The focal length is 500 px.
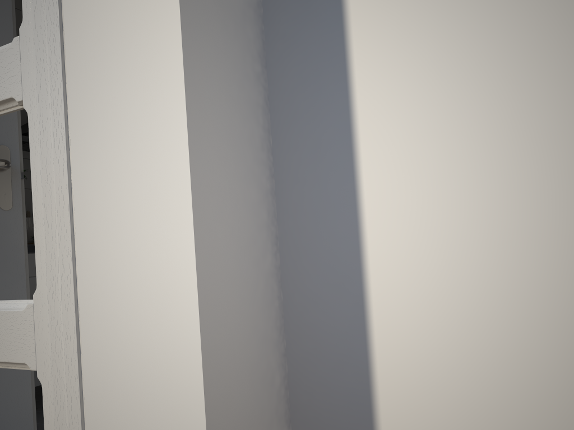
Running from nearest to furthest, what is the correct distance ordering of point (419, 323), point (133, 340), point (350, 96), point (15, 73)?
point (133, 340) < point (419, 323) < point (350, 96) < point (15, 73)

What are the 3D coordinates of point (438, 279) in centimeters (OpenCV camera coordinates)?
(20, 6, 66)

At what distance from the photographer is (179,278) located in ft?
1.95

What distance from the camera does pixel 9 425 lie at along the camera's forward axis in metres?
1.62

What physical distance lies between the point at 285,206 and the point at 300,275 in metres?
0.11

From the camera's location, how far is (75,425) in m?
0.67

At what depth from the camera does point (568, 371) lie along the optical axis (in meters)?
0.59

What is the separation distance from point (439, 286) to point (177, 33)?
0.46 metres

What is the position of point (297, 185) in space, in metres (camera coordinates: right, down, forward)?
(0.02, -0.08, 0.75)

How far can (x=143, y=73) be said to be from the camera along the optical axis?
24.4 inches

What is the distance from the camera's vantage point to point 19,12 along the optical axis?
318cm

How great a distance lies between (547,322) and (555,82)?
0.95 feet

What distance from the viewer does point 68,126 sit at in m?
0.69

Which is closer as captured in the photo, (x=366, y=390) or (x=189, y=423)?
(x=189, y=423)

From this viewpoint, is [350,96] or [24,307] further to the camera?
[24,307]

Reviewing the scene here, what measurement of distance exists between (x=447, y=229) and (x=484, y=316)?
0.39 ft

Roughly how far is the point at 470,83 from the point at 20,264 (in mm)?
1561

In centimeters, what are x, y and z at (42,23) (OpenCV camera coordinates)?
(-35, -30, 71)

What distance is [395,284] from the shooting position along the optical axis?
27.0 inches

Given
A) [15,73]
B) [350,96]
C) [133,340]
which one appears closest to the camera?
[133,340]

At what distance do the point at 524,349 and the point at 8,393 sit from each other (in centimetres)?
161

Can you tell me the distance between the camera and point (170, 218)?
23.6 inches
